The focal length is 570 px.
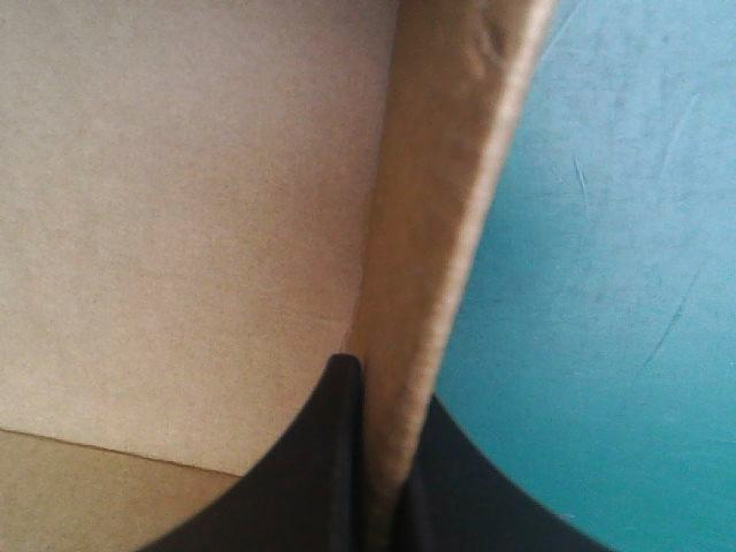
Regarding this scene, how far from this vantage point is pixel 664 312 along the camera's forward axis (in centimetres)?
17.8

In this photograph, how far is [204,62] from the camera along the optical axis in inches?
6.85

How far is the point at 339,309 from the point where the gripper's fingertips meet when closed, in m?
0.066

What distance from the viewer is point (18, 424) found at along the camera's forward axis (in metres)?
0.219

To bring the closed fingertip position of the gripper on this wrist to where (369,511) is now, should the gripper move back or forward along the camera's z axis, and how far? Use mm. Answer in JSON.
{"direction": "back", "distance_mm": 33}

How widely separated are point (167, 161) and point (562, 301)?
0.135 m

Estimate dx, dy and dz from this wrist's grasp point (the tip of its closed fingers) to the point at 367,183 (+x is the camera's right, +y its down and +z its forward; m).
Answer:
(-0.001, -0.052, 0.052)

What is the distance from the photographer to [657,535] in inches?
7.79

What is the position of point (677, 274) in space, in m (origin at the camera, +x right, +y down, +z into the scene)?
(0.095, 0.008, 0.174)

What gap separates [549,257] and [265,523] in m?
0.137

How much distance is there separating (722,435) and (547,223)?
0.296 ft

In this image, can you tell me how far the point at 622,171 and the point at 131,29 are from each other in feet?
0.505

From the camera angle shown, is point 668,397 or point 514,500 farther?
point 668,397

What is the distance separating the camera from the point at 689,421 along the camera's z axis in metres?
0.186

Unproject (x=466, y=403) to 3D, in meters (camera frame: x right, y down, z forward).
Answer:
(0.034, 0.053, 0.197)

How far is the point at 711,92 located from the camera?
16.0 centimetres

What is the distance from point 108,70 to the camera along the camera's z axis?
0.589 feet

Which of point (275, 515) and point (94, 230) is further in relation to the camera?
point (94, 230)

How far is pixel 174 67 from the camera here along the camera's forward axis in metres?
0.176

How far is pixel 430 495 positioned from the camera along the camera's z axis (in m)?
0.071

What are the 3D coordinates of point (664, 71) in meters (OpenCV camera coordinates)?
(0.083, -0.050, 0.161)

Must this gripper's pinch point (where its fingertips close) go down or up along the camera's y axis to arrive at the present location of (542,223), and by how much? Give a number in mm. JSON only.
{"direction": "up", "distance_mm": 40}

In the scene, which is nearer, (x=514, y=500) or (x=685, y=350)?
(x=514, y=500)

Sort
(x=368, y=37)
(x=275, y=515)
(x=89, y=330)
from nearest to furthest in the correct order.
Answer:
1. (x=275, y=515)
2. (x=368, y=37)
3. (x=89, y=330)

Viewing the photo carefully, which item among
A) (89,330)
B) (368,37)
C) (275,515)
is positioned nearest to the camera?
(275,515)

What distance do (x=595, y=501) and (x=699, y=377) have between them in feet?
0.185

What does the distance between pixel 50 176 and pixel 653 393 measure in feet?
0.692
